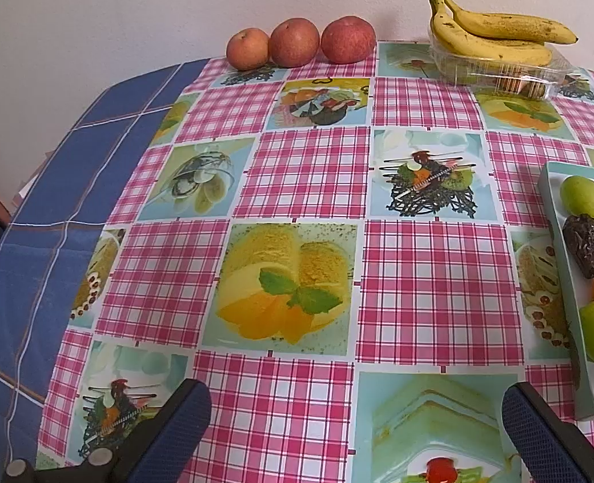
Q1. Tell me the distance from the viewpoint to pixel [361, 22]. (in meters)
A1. 0.427

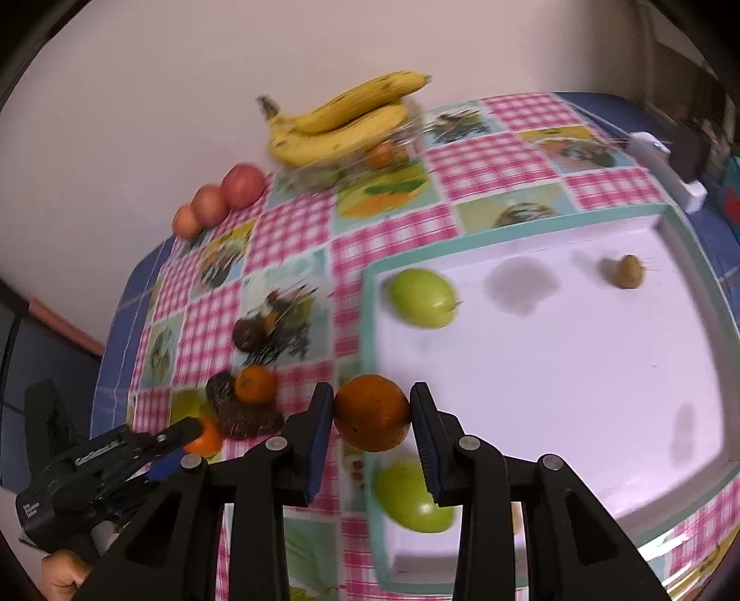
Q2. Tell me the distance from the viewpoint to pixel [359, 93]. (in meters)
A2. 0.257

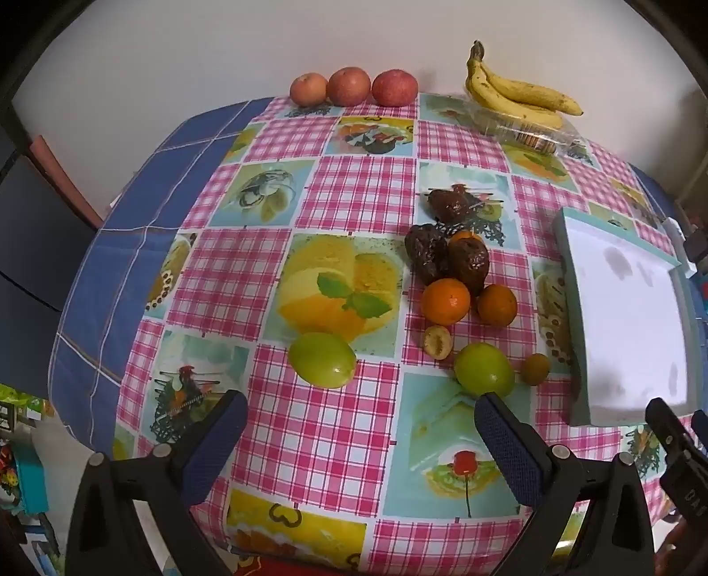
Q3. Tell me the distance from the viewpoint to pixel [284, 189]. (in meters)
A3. 0.308

